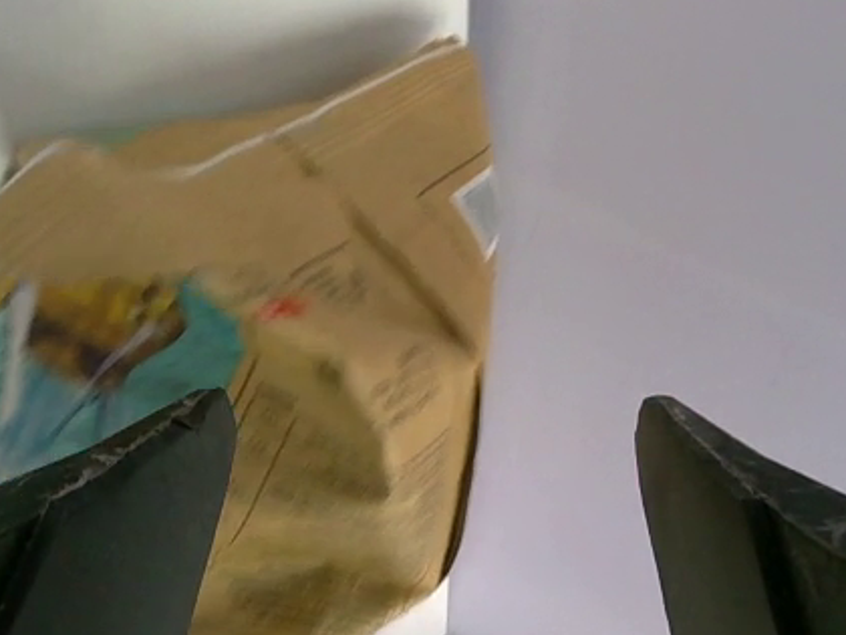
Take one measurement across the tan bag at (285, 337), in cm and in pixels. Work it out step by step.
True size ≈ 14.5 cm
Edges: (208, 122), (387, 619)
Apparent size = √((387 − 208)² + (619 − 122)²) = 528 px
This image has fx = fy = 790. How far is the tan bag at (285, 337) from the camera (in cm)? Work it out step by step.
Distance from the camera = focal length × true size ÷ apparent size = 790 × 14.5 ÷ 528 = 21.7 cm
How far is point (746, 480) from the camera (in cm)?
9.6
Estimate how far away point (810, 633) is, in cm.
7.3
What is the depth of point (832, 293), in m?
0.32
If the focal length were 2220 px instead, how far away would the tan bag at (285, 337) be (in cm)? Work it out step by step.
Distance from the camera = focal length × true size ÷ apparent size = 2220 × 14.5 ÷ 528 = 61.0 cm
